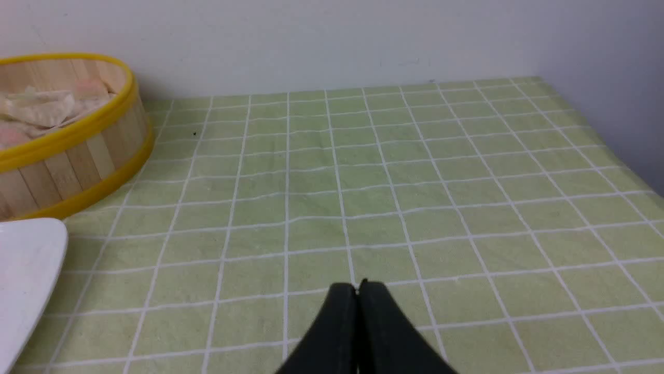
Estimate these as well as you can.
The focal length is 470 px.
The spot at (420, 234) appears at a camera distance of 36.5 centimetres.
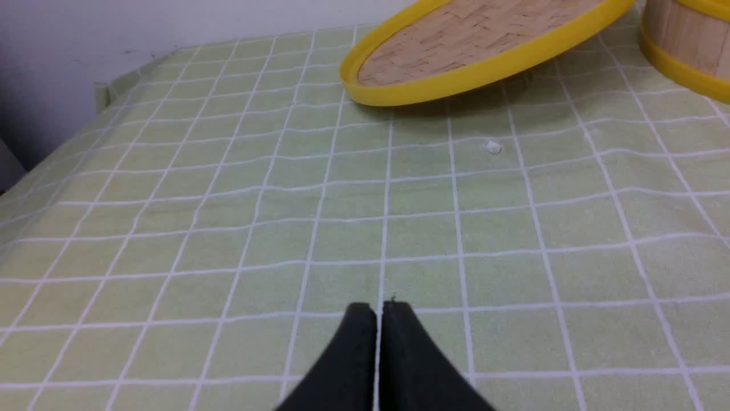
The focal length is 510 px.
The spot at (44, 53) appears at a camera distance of 62.9 centimetres.
